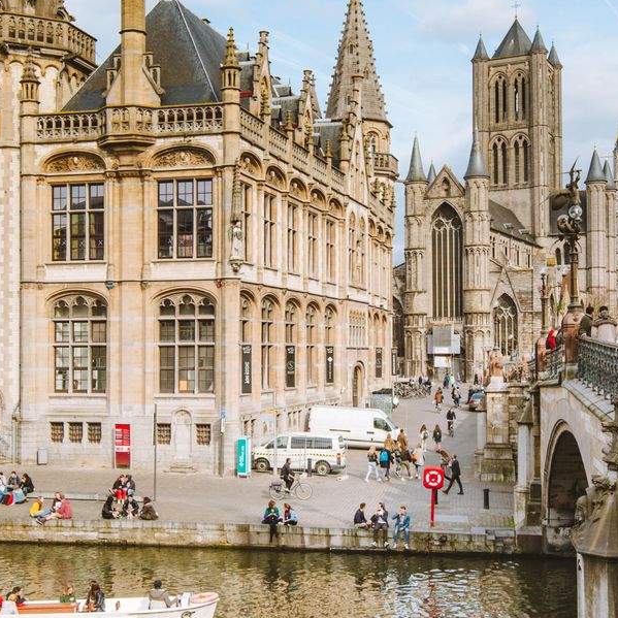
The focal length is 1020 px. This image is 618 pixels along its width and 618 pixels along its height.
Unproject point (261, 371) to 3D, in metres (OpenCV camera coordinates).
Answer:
(-1.99, 2.60, 42.31)

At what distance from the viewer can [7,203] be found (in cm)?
4082

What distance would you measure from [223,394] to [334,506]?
7.59m

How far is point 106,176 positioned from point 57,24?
25.8 ft

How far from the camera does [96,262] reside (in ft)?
130

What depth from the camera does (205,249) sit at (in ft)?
128

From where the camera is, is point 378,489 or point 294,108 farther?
point 294,108

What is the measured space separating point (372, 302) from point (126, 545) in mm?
36327

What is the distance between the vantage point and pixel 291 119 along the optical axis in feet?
148

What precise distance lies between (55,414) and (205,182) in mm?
10970

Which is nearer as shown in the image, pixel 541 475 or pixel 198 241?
pixel 541 475

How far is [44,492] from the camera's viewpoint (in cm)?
3454

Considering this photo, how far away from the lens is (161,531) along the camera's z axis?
2955 centimetres

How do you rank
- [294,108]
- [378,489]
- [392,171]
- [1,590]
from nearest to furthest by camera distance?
[1,590] < [378,489] < [294,108] < [392,171]

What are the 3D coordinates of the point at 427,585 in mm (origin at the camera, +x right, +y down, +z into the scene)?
(2965, 6930, 25941)

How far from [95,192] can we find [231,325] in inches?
304

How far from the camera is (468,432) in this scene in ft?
186

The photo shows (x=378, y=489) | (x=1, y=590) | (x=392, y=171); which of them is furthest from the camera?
(x=392, y=171)

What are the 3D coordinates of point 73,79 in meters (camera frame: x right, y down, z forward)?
(-10.31, -10.04, 43.82)

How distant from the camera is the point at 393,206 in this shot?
73844 millimetres

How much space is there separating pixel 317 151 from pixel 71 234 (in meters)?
14.8

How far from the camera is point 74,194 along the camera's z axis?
4010 cm
